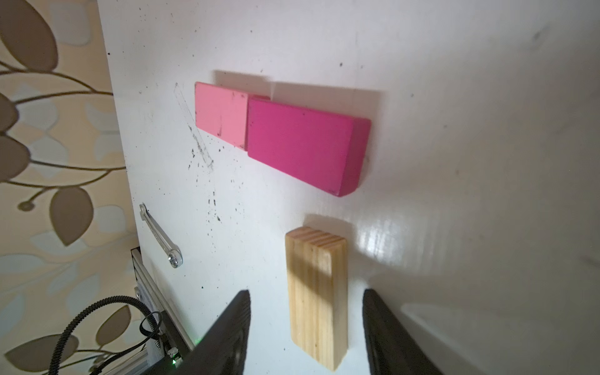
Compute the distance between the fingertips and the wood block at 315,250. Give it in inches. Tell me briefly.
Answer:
Estimated at 0.9 in.
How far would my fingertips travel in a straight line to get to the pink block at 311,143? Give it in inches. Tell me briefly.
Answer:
Approximately 2.6 in.
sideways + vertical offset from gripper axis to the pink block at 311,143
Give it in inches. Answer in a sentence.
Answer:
It's 0.1 in to the right and 2.5 in up in the gripper's frame.
